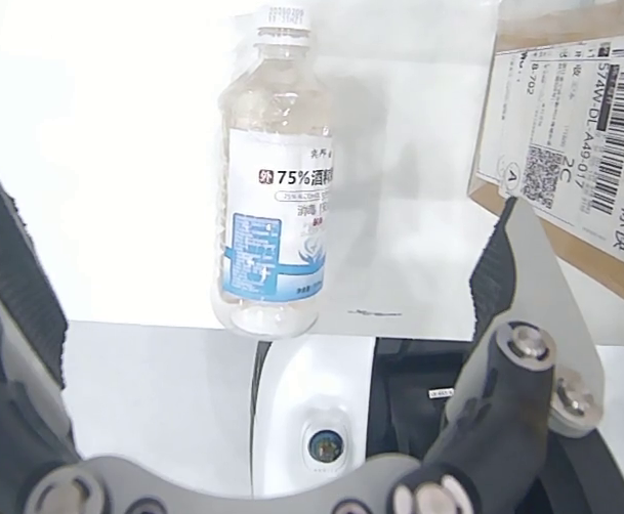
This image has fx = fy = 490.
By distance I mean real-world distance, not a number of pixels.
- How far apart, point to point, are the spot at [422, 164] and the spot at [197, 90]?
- 15.1 centimetres
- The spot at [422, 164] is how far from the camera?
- 31.9 centimetres
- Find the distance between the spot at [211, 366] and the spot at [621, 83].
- 99.8 centimetres
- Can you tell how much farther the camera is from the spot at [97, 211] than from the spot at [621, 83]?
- 11.2 centimetres
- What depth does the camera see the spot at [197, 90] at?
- 28.2 centimetres
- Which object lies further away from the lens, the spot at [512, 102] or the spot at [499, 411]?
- the spot at [512, 102]
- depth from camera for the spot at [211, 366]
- 108.2 centimetres
